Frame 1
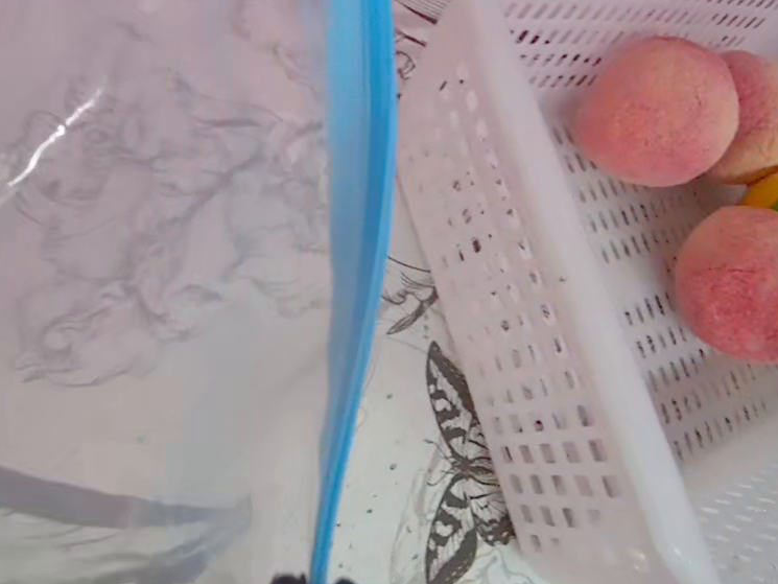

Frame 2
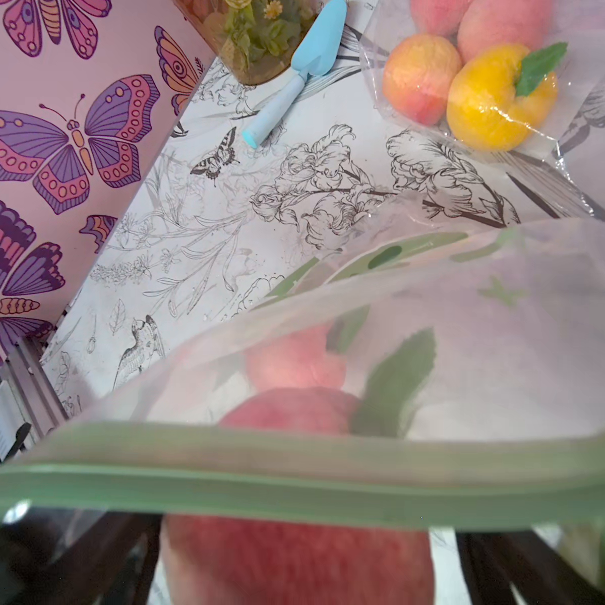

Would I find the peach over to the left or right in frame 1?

Right

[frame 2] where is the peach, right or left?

Right

